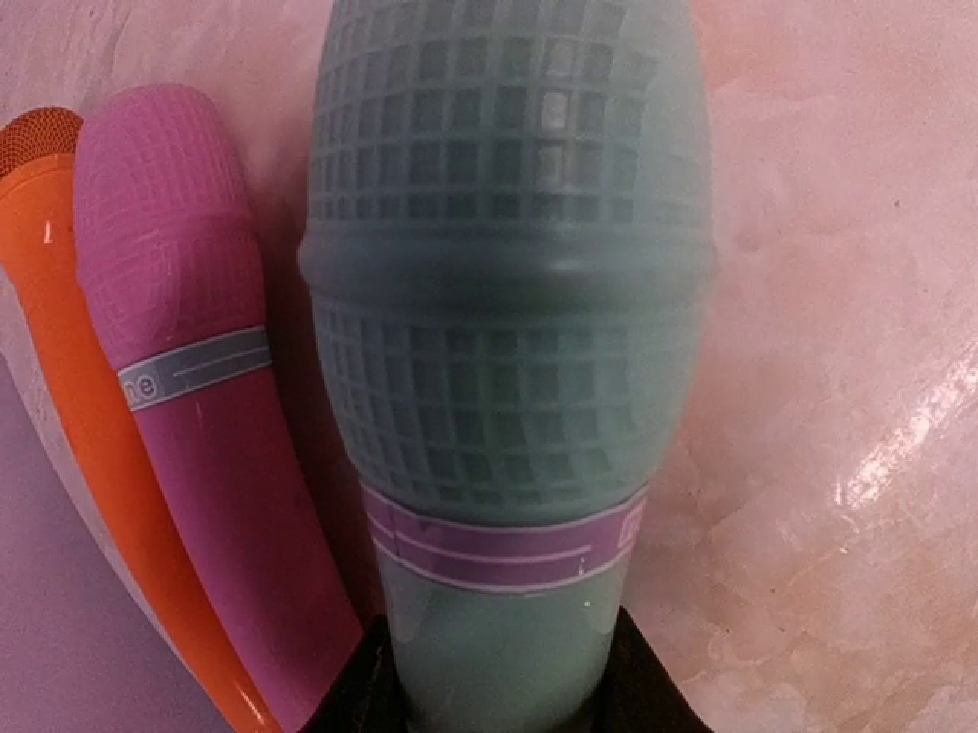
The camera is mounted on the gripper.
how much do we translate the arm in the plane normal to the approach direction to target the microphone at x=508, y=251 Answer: Right: 0.0 centimetres; up: 7.5 centimetres.
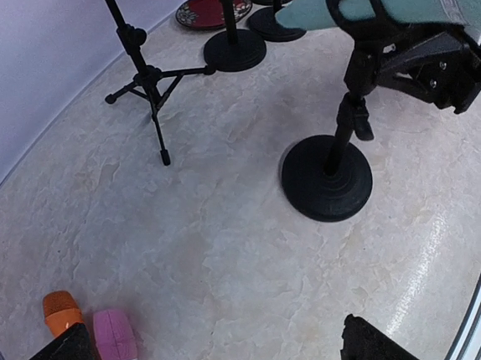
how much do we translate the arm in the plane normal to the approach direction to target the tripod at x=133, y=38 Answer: Left: 9.4 centimetres; up: 11.7 centimetres.
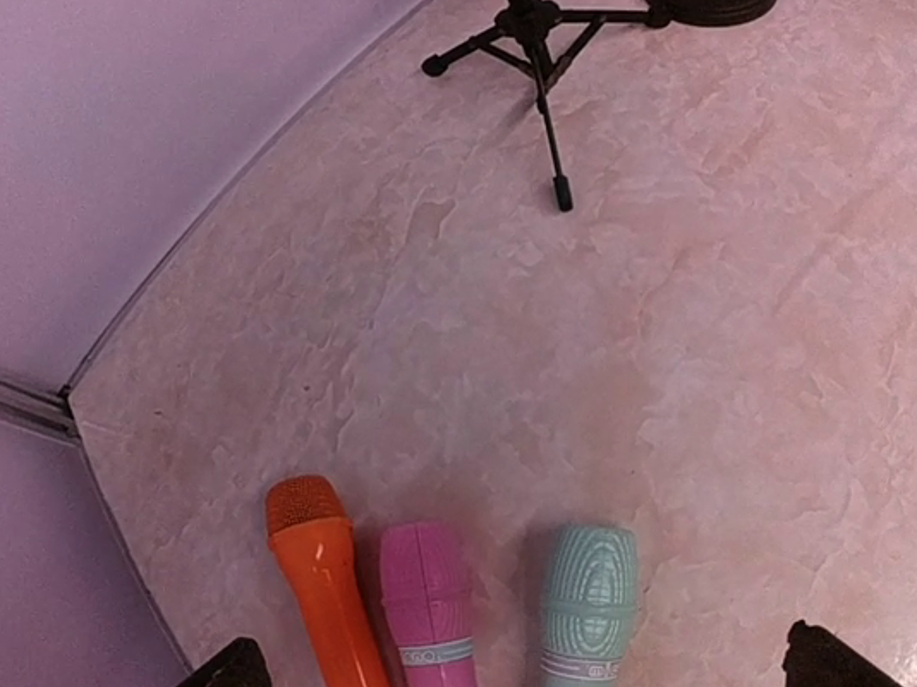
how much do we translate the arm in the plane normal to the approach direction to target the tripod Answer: Right: 0.5 centimetres; up: 13.7 centimetres.
